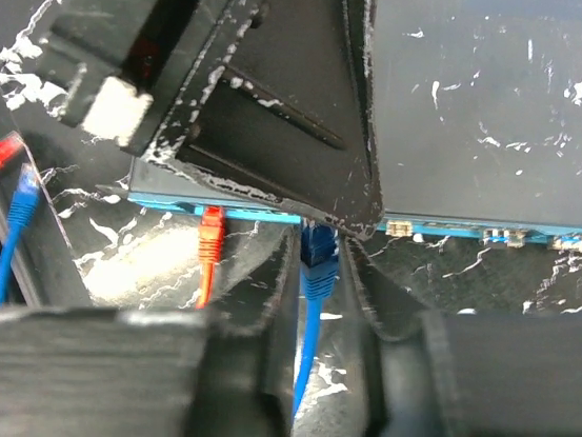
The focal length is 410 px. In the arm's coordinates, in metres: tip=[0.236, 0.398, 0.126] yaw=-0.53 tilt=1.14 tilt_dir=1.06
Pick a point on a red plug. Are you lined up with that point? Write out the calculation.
Red plug: pixel (9, 146)
Where the gripper would land if lowered vertically: (321, 242)
Error right in the image: about -0.219 m
Error up in the image: about 0.083 m
Image right, in the arm's axes = (cos(yaw), sin(yaw)) = (cos(-0.53), sin(-0.53)) = (0.863, -0.506)
Image up, in the arm's axes = (-sin(yaw), cos(yaw)) = (0.506, 0.863)
Move = error right * image right + error up * image up = -0.219 * (0.863, -0.506) + 0.083 * (0.506, 0.863) = (-0.147, 0.182) m
Target = tip + move = (0.236, 0.398) + (-0.147, 0.182) = (0.089, 0.580) m
Distance to move = sqrt((-0.147)^2 + 0.182^2) = 0.234 m
Lined up (within 0.02 m)? 0.234 >= 0.02, so no
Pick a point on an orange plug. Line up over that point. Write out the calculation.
Orange plug: pixel (211, 231)
Where the gripper would land if lowered vertically: (321, 242)
Error right in the image: about -0.069 m
Error up in the image: about 0.020 m
Image right, in the arm's axes = (cos(yaw), sin(yaw)) = (cos(-0.53), sin(-0.53)) = (0.863, -0.506)
Image up, in the arm's axes = (-sin(yaw), cos(yaw)) = (0.506, 0.863)
Move = error right * image right + error up * image up = -0.069 * (0.863, -0.506) + 0.020 * (0.506, 0.863) = (-0.049, 0.052) m
Target = tip + move = (0.236, 0.398) + (-0.049, 0.052) = (0.187, 0.450) m
Distance to move = sqrt((-0.049)^2 + 0.052^2) = 0.071 m
Lined up before moving (within 0.02 m)? 0.071 >= 0.02, so no
